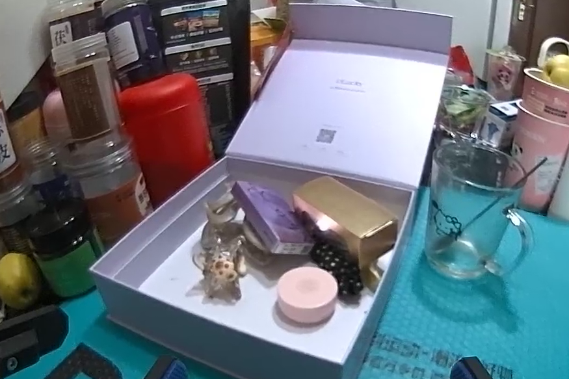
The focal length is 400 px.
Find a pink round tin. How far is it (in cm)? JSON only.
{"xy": [306, 296], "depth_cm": 31.9}
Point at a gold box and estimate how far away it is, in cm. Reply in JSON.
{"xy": [347, 213], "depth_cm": 34.6}
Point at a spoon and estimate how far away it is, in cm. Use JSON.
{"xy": [486, 209], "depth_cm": 31.0}
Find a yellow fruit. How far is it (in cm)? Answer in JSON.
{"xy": [17, 279], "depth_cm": 31.1}
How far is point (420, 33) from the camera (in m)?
0.451
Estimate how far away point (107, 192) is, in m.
0.358
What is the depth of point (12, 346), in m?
0.107
